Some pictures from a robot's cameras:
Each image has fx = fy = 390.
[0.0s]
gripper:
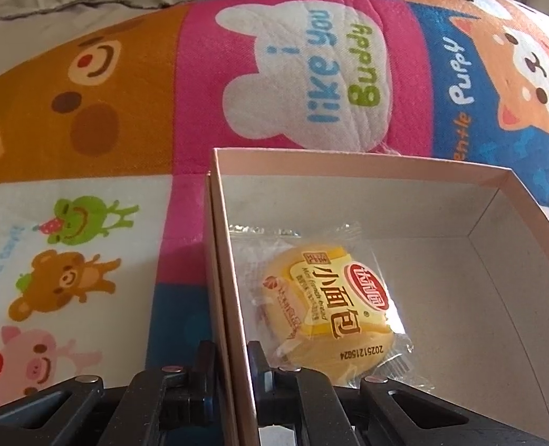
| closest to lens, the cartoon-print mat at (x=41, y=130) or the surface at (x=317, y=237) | surface at (x=317, y=237) |
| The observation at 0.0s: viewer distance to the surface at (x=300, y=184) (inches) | 7.7 |
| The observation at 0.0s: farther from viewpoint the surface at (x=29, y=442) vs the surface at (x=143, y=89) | surface at (x=143, y=89) |
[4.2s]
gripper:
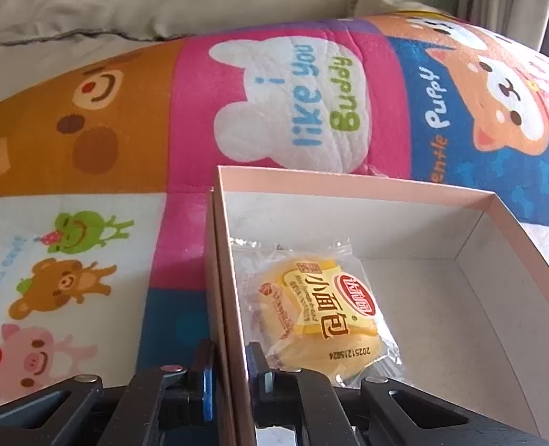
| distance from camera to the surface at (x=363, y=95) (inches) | 12.5 |
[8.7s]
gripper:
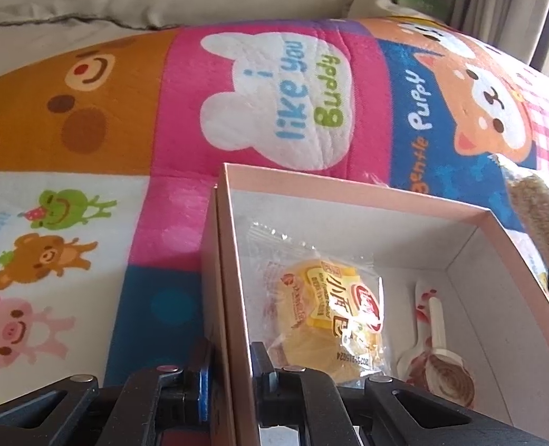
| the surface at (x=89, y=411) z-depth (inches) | 2.9 |
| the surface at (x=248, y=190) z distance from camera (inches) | 8.0 |
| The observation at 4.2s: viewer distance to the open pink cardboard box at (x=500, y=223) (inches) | 8.9 |
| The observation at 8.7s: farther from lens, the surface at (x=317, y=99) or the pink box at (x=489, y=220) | surface at (x=317, y=99) |
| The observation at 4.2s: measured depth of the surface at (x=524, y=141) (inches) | 13.6 |
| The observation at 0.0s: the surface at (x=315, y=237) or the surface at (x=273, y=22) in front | surface at (x=315, y=237) |
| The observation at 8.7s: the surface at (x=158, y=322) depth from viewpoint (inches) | 7.6 |
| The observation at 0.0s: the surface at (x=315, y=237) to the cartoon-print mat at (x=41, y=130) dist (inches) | 8.2 |
